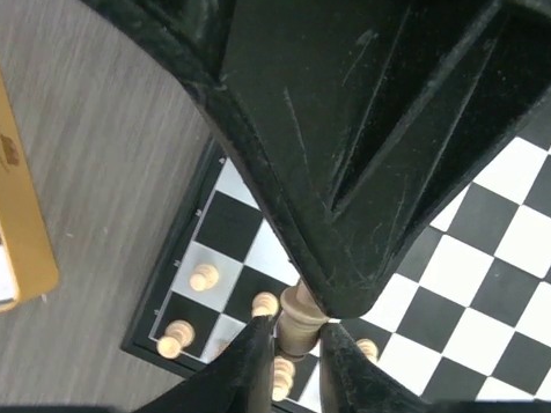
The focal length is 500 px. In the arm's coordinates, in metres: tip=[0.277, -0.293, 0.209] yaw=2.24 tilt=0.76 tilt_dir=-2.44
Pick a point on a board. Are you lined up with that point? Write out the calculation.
Board: pixel (521, 295)
Where the gripper would land, going straight down: (291, 326)
Error right in the image ~ 0.142 m
Error up in the image ~ -0.020 m (measured in the arm's xy plane; from this camera angle, the point appears above the landing spot)
Image right, in the arm's axes = (cos(yaw), sin(yaw)) = (cos(2.24), sin(2.24)) = (-0.620, 0.784)
Image up, in the arm's axes = (-sin(yaw), cos(yaw)) = (-0.784, -0.620)
Move = error right * image right + error up * image up = 0.142 * (-0.620, 0.784) + (-0.020) * (-0.784, -0.620) = (-0.072, 0.124) m
New position = tip + move = (0.277, -0.293) + (-0.072, 0.124) = (0.205, -0.169) m
Length of the move = sqrt((-0.072)**2 + 0.124**2) = 0.143 m
Lined up (within 0.02 m)? 0.143 >= 0.02, so no
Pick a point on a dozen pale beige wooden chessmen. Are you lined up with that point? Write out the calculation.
Dozen pale beige wooden chessmen: pixel (177, 336)
Where the gripper would land, going straight down: (291, 326)
Error right in the image ~ -0.075 m
Error up in the image ~ -0.043 m
Image right, in the arm's axes = (cos(yaw), sin(yaw)) = (cos(2.24), sin(2.24)) = (-0.620, 0.784)
Image up, in the arm's axes = (-sin(yaw), cos(yaw)) = (-0.784, -0.620)
Move = error right * image right + error up * image up = -0.075 * (-0.620, 0.784) + (-0.043) * (-0.784, -0.620) = (0.080, -0.032) m
New position = tip + move = (0.277, -0.293) + (0.080, -0.032) = (0.357, -0.325) m
Length of the move = sqrt(0.080**2 + (-0.032)**2) = 0.086 m
Lined up (within 0.02 m)? 0.086 >= 0.02, so no
